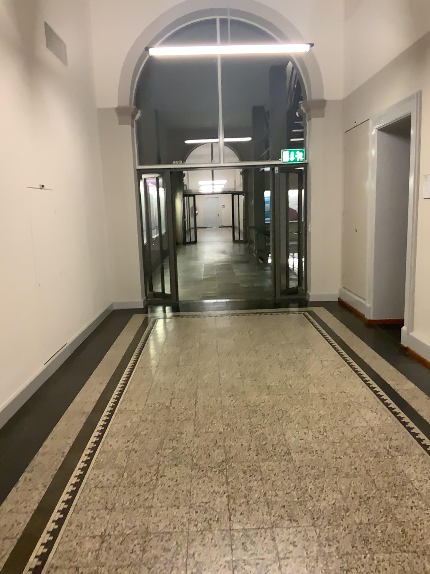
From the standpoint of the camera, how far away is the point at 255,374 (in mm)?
4277

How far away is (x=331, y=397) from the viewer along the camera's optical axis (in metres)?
3.73

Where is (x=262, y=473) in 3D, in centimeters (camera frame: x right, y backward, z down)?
(27, -270, 109)

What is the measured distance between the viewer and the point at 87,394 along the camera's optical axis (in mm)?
3910

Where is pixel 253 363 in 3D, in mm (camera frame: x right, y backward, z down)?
(374, -4574, 791)

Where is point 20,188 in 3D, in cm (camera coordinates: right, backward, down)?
(-159, -391, -76)

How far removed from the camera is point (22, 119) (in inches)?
158

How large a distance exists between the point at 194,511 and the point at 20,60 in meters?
3.80

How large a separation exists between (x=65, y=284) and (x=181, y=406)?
2.08 m

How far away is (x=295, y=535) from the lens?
2191 mm

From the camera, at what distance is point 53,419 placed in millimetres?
3471

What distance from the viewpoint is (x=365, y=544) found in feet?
6.97

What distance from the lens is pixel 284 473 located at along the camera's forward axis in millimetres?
2699

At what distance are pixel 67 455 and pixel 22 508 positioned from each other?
52cm

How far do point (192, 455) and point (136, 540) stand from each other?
77 cm

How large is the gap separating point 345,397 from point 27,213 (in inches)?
118

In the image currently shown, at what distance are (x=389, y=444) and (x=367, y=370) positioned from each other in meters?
1.33

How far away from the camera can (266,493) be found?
252 cm
